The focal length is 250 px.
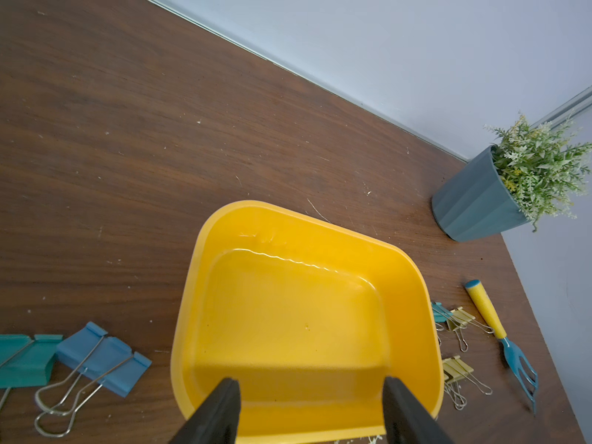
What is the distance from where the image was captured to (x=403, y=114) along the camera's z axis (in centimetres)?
54.7

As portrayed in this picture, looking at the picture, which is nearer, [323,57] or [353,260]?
[353,260]

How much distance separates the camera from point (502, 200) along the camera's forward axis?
365mm

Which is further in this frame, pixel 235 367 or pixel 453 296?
pixel 453 296

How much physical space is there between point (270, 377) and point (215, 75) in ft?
1.159

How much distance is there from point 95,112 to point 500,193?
0.515 m

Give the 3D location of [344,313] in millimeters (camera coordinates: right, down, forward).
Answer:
(57, 102, 284)

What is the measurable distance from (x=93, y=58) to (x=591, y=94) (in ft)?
2.906

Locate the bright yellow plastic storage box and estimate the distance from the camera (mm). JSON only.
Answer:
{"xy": [298, 308], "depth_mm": 261}

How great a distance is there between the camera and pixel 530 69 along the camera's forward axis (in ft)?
1.583

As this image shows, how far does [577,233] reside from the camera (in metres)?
0.514

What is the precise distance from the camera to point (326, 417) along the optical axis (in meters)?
0.200

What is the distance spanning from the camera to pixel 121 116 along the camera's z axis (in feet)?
0.884

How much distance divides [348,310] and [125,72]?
0.353 metres

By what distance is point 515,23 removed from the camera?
41.8cm

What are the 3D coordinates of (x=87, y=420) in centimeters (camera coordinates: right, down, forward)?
(-14.0, 12.4, 16.4)

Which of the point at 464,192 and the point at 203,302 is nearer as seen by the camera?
the point at 203,302

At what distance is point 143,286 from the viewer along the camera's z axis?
0.211 m
